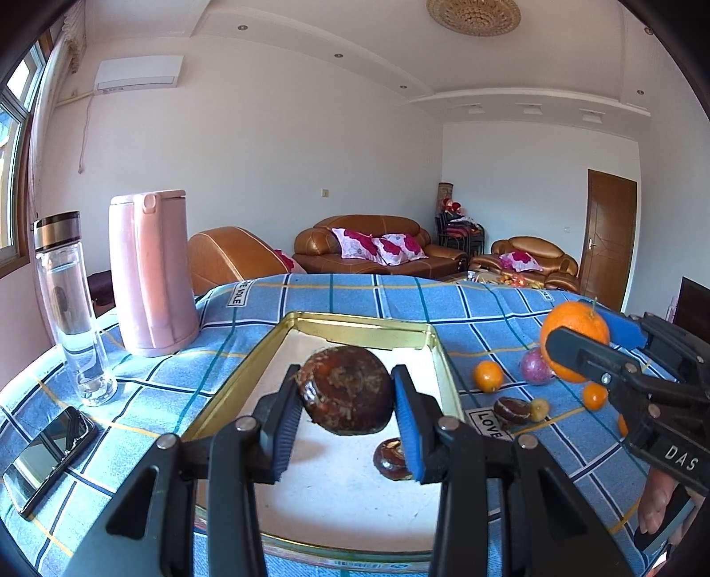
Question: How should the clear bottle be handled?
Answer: Grip it firmly around the body and keep it upright so it doesn't tip or spill.

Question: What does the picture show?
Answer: A black gripper holds a round, dark brown item over a gold-rimmed tray on a table in a living room, while another gripper holds an orange fruit at the right.

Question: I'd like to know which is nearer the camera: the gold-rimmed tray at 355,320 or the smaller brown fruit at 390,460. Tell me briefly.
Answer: Looks like the smaller brown fruit.

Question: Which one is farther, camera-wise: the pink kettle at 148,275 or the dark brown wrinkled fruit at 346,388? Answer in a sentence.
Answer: The pink kettle is deeper.

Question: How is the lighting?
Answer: Bright, with daylight from the left.

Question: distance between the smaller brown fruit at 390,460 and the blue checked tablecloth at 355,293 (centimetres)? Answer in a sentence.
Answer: It's about 31.0 centimeters.

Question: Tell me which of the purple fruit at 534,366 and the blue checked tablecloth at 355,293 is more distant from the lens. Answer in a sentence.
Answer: The blue checked tablecloth is farther.

